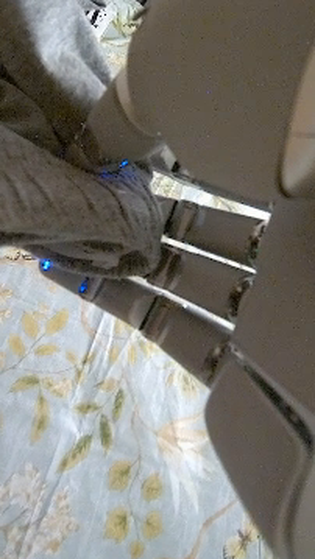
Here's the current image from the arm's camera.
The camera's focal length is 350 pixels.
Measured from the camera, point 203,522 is 529 mm away.
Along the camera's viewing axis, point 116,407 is 522 mm out.
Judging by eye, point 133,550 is 483 mm from the camera.
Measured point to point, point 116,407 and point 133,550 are 154 mm apart.
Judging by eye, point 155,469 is 522 mm from the camera.
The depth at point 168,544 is 503 mm.
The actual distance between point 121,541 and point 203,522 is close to 110 mm.
